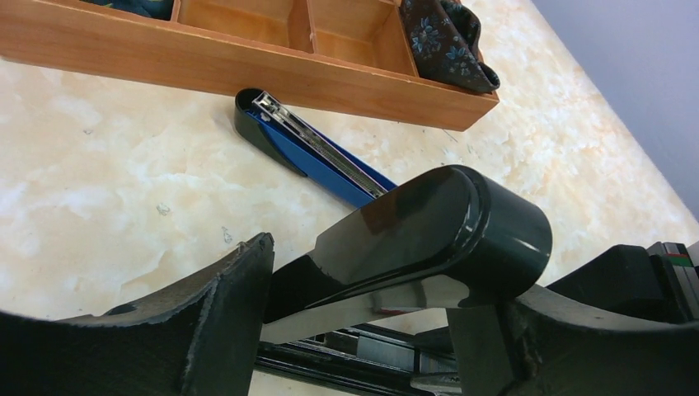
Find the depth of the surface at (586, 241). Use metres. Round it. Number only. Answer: 0.37
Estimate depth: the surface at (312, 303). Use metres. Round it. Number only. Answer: 0.11
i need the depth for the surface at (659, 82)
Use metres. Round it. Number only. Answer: 0.54
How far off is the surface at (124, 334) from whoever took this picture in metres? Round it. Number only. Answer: 0.05
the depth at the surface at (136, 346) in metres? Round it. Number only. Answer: 0.06
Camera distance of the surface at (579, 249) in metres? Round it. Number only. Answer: 0.36
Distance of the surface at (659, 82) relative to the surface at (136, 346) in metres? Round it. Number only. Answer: 0.73
